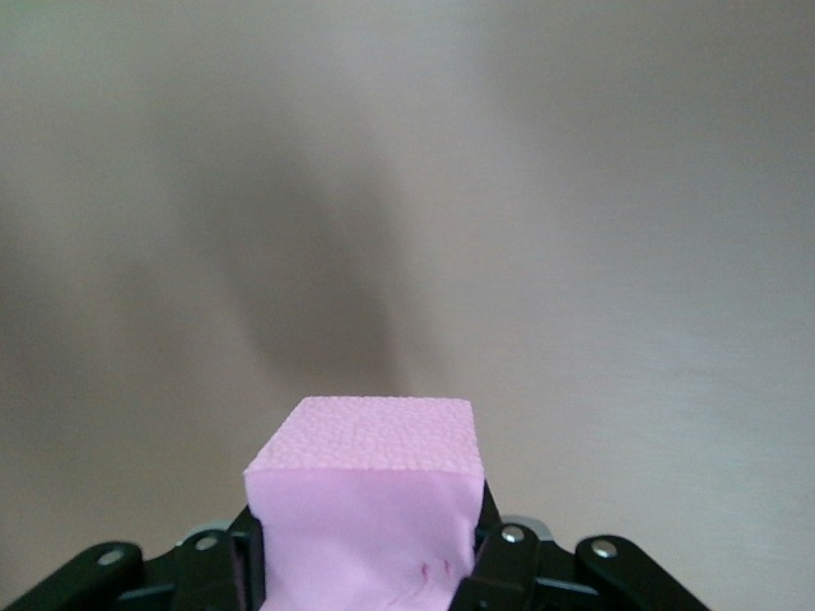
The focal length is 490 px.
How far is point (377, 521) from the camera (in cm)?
11.3
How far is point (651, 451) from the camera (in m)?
0.259
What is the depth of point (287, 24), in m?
0.286
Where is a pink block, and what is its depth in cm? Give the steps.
Pixel: (366, 484)
Opposite edges: (250, 504), (480, 504)
Size in the image = 480 - 250 = 230 px
Physical size ≈ 5.4 cm
Distance from the camera = focal length * physical size / size in the image = 490 * 5.4 / 230 = 11.5 cm
